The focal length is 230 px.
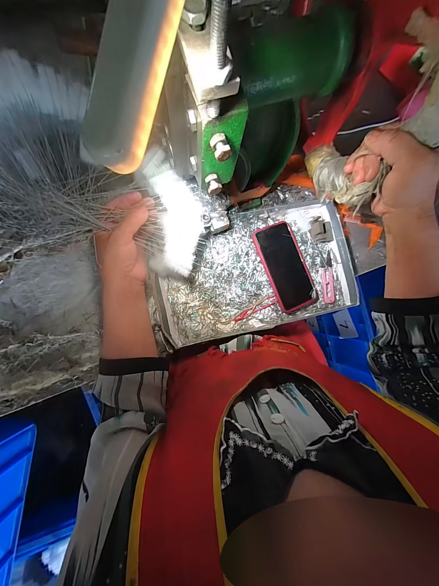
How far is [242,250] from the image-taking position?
425 mm

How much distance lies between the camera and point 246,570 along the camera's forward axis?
0.13 metres

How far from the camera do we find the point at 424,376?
26.1 cm

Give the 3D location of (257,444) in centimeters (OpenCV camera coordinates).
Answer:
(3.1, 12.4, 18.6)

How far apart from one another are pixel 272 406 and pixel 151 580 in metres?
0.15

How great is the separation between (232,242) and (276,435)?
0.31 meters

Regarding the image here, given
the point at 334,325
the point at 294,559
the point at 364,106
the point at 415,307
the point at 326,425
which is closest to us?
the point at 294,559

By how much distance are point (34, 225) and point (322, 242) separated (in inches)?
20.62

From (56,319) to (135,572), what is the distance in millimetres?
373

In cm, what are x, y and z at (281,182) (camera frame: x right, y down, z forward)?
(12.3, -21.8, 45.9)

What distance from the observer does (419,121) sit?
19.8 cm

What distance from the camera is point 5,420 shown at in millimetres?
559

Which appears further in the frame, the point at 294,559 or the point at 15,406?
the point at 15,406

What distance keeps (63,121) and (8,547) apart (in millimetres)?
876

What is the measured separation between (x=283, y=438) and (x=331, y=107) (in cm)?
37.4

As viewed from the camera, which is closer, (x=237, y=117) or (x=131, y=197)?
(x=237, y=117)

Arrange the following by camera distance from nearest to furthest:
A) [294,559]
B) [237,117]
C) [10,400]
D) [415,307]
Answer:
[294,559] < [237,117] < [415,307] < [10,400]

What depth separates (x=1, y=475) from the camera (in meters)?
0.47

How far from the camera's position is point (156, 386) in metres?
0.32

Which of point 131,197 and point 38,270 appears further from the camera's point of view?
point 38,270

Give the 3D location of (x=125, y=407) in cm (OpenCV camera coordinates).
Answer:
(-11.8, 14.4, 28.7)

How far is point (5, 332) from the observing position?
15.17 inches

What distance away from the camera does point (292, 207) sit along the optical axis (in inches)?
17.69
